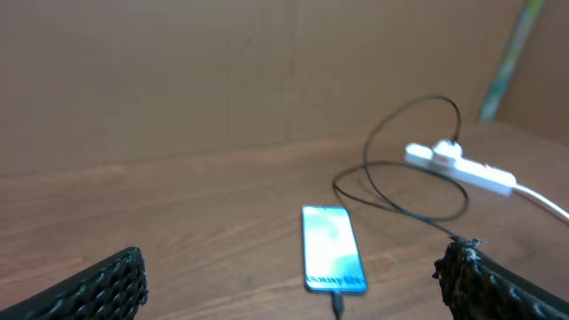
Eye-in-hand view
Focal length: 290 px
From the camera's view, which of right or left makes the statement 'the white plug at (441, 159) lies to the ___ of the phone' true? Answer: right
If the image were flipped so that up becomes down, which side of the phone would the white plug be on, right or left? Answer: right
If the white plug and the phone were towed in a line straight toward the camera, would the white plug be in front? Answer: no
With fake shallow focus locked on the nearest part of the scene, which of the white plug or the phone would look crisper? Answer: the phone
